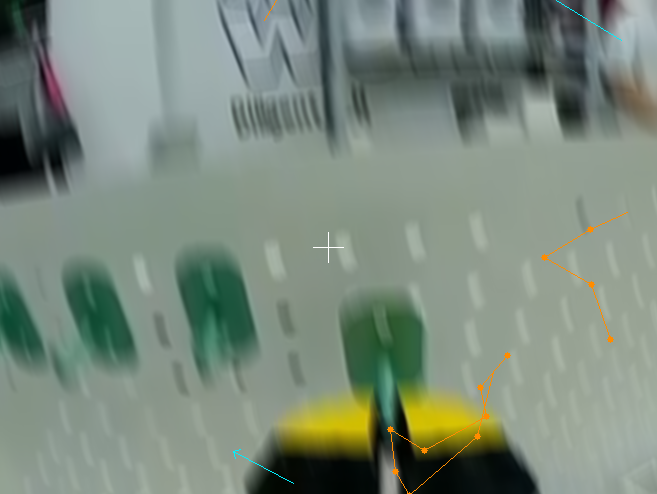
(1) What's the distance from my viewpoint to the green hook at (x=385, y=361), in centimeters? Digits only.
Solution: 12.6
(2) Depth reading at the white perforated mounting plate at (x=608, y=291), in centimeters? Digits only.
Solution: 17.8
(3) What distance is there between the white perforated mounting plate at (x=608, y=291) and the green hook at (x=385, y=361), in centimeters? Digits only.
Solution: 13.3
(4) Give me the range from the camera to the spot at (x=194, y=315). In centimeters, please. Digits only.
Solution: 15.8
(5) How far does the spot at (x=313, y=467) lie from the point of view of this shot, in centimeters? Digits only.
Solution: 8.0
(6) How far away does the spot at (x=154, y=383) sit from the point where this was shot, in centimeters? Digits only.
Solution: 17.1
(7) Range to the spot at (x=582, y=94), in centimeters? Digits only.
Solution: 244.3
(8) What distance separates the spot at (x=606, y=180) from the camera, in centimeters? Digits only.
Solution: 15.4
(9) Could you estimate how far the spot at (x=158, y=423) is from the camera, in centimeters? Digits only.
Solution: 18.1
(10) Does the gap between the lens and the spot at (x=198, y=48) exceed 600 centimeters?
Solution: No.
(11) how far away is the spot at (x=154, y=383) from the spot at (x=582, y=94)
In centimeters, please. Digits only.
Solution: 314.4
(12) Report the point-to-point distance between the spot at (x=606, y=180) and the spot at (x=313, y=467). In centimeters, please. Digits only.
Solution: 16.2
